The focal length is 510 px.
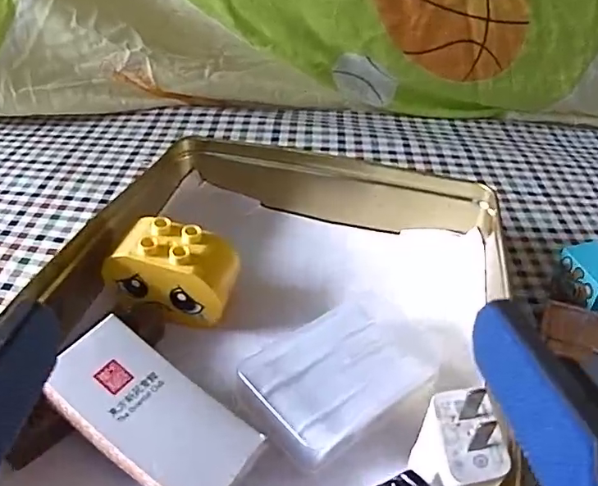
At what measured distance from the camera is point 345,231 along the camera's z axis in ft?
1.03

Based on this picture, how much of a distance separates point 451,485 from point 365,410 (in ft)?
0.19

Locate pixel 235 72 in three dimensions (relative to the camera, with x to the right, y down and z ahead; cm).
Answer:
(-5.8, -15.4, 43.4)

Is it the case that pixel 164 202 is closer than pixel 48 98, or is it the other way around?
pixel 164 202

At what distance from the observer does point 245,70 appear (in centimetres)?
43.2

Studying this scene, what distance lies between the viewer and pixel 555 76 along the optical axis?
423mm

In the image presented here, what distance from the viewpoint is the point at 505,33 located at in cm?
39.3

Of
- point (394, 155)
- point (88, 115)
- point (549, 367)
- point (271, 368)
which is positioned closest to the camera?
point (549, 367)

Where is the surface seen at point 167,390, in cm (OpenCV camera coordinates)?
(-4.6, 5.4, 17.2)

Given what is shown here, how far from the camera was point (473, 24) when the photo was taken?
0.39 m

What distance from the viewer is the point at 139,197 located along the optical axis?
0.897 feet

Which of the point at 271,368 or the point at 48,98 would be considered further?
the point at 48,98

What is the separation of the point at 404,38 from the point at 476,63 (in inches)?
2.89

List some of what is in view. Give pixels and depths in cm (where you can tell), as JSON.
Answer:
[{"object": "yellow toy brick", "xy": [170, 271], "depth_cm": 22.2}, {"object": "clear plastic case", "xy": [332, 380]}, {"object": "gold tin box", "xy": [492, 257], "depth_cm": 24.5}, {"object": "white charger plug", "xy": [463, 446], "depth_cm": 14.7}, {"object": "white card box", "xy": [152, 413], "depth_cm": 16.4}]

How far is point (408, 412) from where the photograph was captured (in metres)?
0.20

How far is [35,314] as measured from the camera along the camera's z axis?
3.51 inches

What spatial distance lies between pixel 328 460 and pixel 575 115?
444 millimetres
